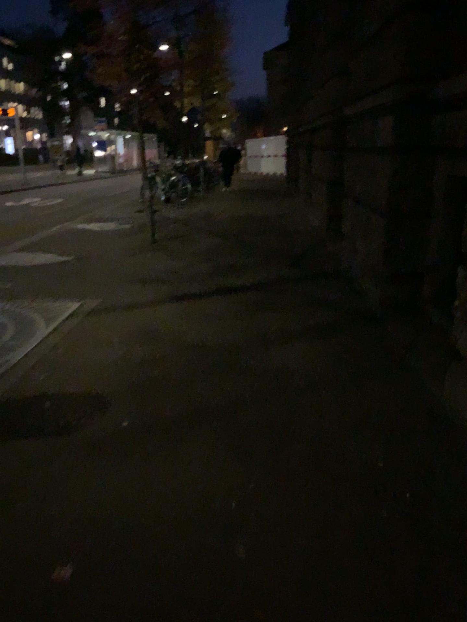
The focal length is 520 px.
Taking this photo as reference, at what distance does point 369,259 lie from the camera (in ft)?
14.8

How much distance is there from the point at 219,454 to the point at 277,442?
0.29 meters

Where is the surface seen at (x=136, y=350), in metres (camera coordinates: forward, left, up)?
(3.67, 0.68, -0.32)

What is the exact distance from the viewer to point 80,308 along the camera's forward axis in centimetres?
475

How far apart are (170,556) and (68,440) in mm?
960

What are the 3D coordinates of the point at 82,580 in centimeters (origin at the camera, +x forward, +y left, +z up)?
(167, 48, -88)

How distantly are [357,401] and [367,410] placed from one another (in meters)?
0.12

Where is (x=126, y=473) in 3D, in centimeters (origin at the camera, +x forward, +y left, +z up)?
(223, 45, -73)

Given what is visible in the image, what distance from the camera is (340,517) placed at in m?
1.96

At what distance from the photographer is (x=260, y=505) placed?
6.66 ft

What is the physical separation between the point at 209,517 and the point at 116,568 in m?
0.39

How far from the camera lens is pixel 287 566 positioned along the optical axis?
1.73 m

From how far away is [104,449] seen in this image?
2416mm

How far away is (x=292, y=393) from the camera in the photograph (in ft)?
9.78

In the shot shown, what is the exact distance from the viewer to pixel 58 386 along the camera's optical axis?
3.13m

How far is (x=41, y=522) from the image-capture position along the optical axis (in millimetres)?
1935

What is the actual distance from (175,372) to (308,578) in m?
1.78
